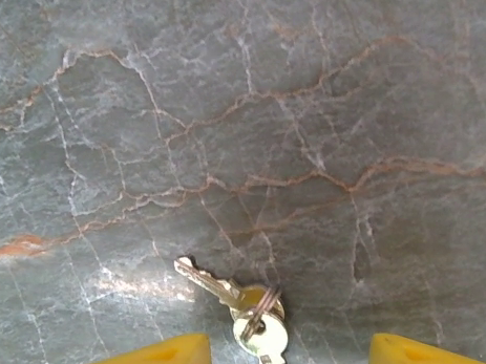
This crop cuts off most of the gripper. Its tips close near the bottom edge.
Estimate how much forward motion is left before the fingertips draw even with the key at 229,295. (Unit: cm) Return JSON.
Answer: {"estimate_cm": 1.4}
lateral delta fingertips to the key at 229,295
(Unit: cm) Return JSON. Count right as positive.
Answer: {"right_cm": -1.5}
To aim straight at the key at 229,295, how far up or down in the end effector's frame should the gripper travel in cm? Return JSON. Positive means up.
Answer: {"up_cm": 0.5}
